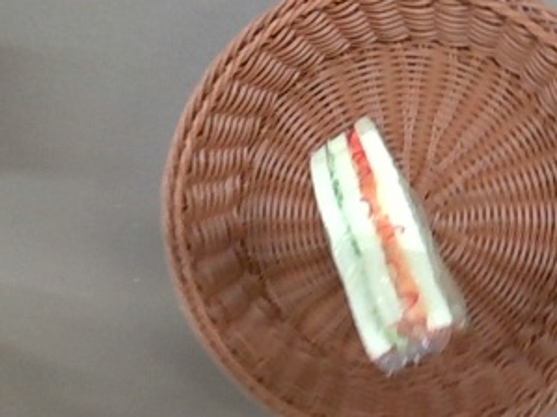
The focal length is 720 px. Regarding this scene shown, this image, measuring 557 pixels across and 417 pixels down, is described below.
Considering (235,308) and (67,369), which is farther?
(67,369)

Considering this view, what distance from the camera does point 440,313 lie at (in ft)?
1.174

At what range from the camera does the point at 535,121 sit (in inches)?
17.38

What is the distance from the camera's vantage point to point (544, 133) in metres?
0.444

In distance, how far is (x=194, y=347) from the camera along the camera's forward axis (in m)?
0.521

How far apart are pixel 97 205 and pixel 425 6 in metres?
0.260

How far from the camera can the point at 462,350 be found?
46.8cm

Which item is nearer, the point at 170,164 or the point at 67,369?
the point at 170,164

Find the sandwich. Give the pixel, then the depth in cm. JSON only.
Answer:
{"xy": [382, 250], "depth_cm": 38.5}

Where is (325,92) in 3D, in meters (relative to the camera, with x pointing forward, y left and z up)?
(0.467, -0.031, 0.074)

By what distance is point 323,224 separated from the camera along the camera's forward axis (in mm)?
472

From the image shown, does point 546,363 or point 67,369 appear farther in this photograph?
point 67,369

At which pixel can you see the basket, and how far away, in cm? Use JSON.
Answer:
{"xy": [554, 120], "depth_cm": 44.2}

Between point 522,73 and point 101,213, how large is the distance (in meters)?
0.298

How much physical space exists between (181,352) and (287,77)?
0.209m

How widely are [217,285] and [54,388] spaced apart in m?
0.166

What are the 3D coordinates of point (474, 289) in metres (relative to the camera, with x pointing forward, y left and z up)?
(0.461, -0.128, -0.053)

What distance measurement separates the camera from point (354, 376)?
0.480m

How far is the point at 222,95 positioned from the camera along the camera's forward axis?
443mm
